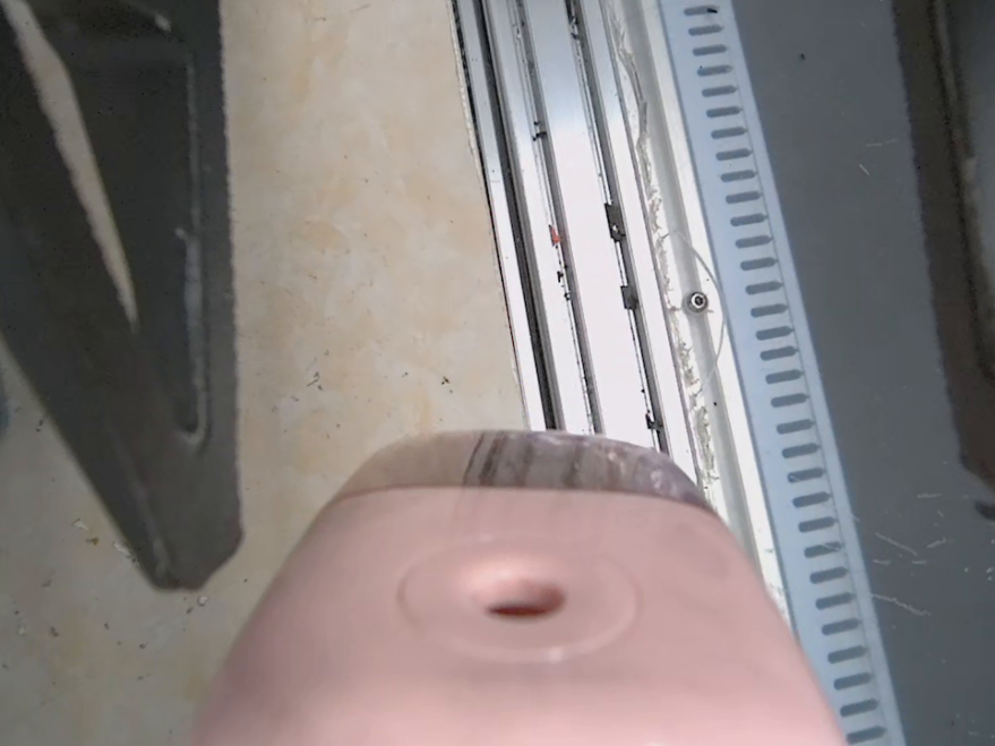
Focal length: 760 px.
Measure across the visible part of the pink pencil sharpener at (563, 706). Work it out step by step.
Physical span ≈ 4.9 cm
Edges: (204, 706), (829, 706)
Apparent span = 829 - 204 = 625 px
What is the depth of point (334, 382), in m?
0.353
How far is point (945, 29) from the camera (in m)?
0.092
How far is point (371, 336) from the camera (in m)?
0.359
